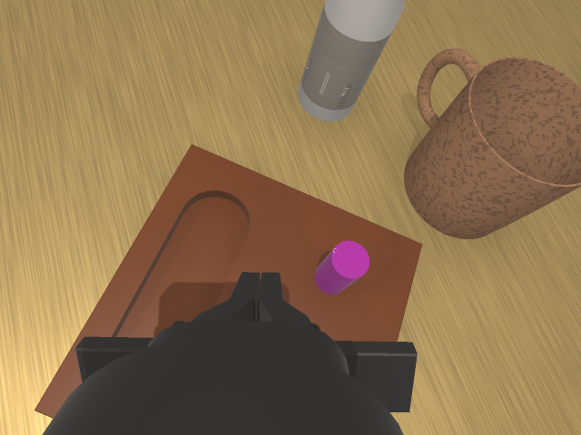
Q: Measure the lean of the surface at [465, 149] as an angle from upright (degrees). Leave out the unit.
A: 1
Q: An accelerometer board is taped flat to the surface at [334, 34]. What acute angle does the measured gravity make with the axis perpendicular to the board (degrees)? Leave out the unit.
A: 90
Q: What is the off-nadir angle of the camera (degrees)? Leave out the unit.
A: 25
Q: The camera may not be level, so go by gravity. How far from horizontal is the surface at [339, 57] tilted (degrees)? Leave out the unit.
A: 90
